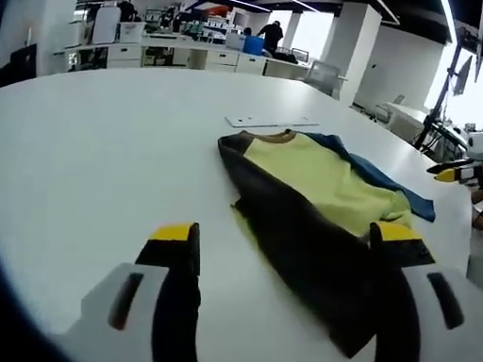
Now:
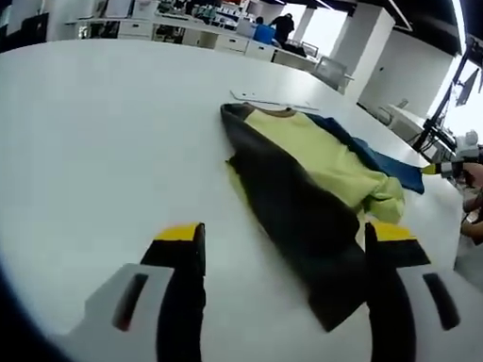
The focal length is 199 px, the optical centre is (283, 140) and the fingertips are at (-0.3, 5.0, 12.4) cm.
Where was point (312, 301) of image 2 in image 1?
[333, 335]
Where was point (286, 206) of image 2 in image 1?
[298, 249]
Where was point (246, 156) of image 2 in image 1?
[251, 198]
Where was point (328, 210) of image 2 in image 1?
[341, 248]
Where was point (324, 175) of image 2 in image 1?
[332, 206]
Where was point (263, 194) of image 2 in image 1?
[275, 240]
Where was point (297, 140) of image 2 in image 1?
[300, 167]
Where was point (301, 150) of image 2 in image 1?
[305, 179]
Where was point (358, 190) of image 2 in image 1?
[368, 215]
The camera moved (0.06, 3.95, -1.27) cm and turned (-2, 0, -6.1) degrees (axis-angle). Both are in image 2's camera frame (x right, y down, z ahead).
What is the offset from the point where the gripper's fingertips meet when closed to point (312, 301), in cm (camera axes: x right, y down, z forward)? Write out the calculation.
Same point in image 1: (333, 335)
Lens distortion: too large to triangulate
Estimated depth ≈ 13.7 cm
Right of the camera ≈ 2.7 cm
Down from the camera ≈ 14.8 cm
Offset = (right, down, depth) − fingertips = (2.7, 14.8, 13.7) − (-0.3, 5.0, 12.4) = (3.0, 9.8, 1.3) cm
Would closing now pinch that exact spot? no
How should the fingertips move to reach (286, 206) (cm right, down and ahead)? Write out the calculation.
Same point in image 1: (298, 249)
Lens distortion: too large to triangulate
Estimated depth ≈ 20.8 cm
Right of the camera ≈ 0.3 cm
Down from the camera ≈ 7.2 cm
Offset = (right, down, depth) − fingertips = (0.3, 7.2, 20.8) − (-0.3, 5.0, 12.4) = (0.6, 2.2, 8.4) cm
Would closing now pinch that exact spot? no
